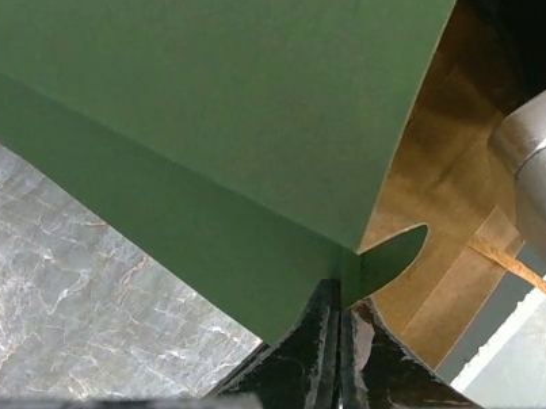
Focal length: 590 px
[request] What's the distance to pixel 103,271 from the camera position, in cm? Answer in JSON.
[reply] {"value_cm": 32.3}
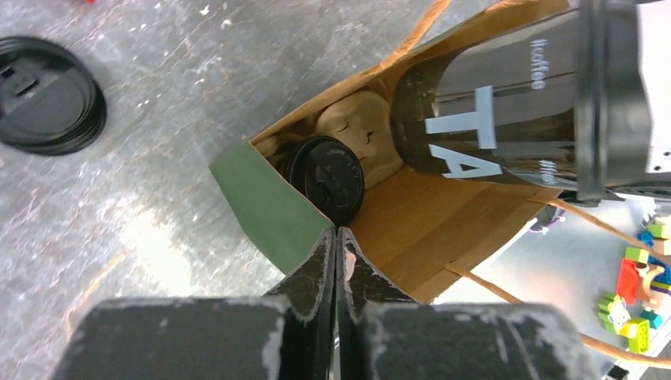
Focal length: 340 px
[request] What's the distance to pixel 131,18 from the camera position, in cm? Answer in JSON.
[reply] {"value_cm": 34.7}
